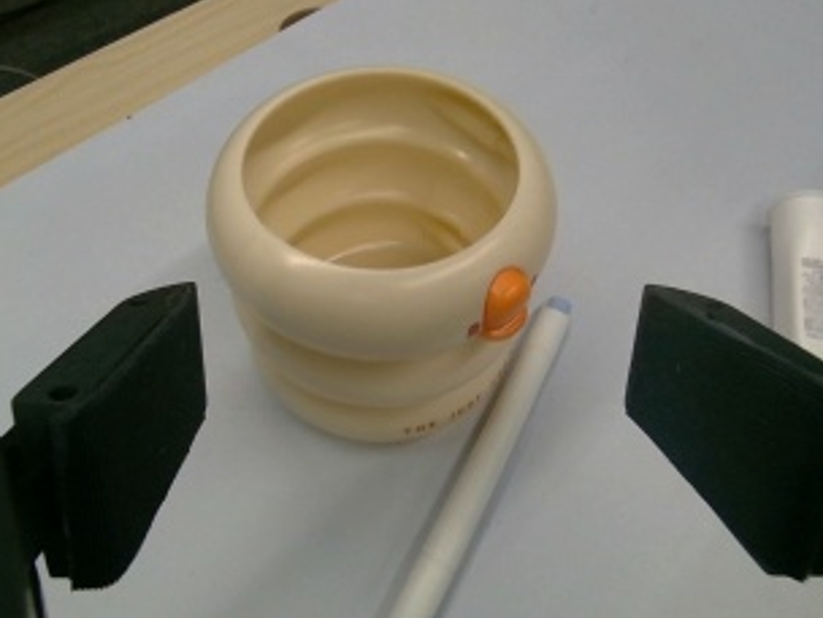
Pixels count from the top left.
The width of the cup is 8.8 cm.
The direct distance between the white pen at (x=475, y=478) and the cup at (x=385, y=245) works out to 9.2 cm.
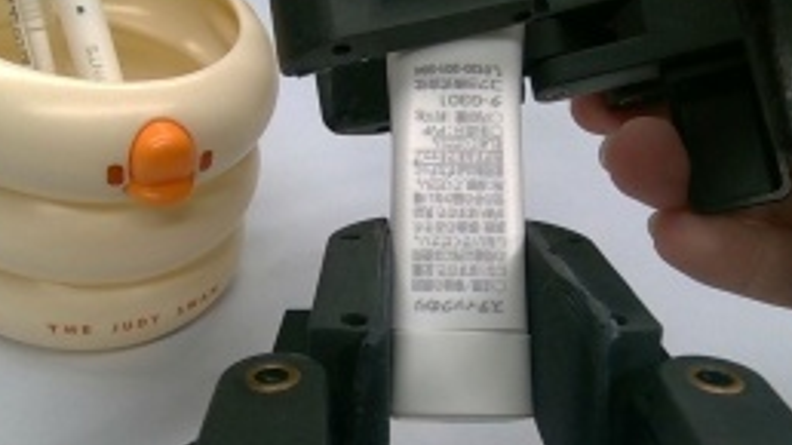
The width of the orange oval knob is 1.5 cm.
